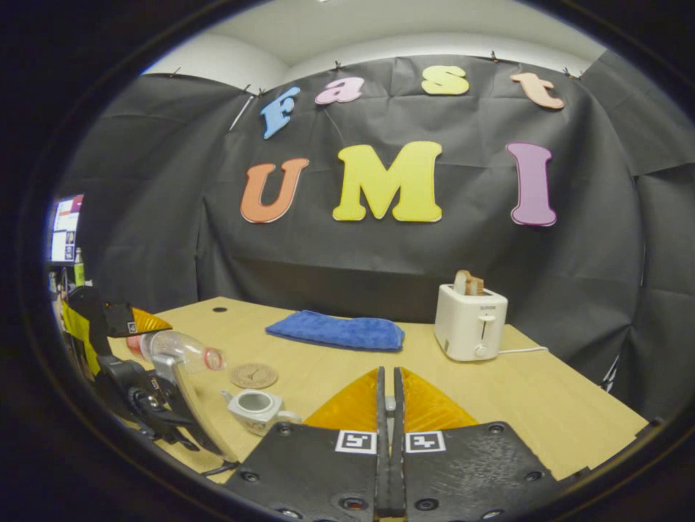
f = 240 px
Compute the norm of the vector from the toaster seen at 468,323 to the spot at pixel 534,392. (Unit: mm) Use a full sentence.

In the real scene, the toaster seen at 468,323 and the spot at pixel 534,392 are separated by 221 mm, point to point.

Distance from the spot at pixel 184,235 to the spot at pixel 381,291, in mm? Use a full sentence.

Going straight from the spot at pixel 381,291 to the spot at pixel 184,235 covers 1047 mm.

What's the range from the camera to the toaster seen at 468,323, in mm? Use a full sentence.

By my estimate, the toaster seen at 468,323 is 432 mm from the camera.

Report the depth value at the spot at pixel 536,370. (Unit: mm) Use a full sentence.

In this image, the depth of the spot at pixel 536,370 is roughly 337 mm.

What's the camera-distance offset of the spot at pixel 381,291 beyond the spot at pixel 534,392, in mm? Use a full sentence.

The depth offset of the spot at pixel 381,291 relative to the spot at pixel 534,392 is 512 mm.

Where along the depth axis is the spot at pixel 184,235, counting from the camera, in mm? Use a full sentence.

The camera sees the spot at pixel 184,235 at a depth of 1028 mm.

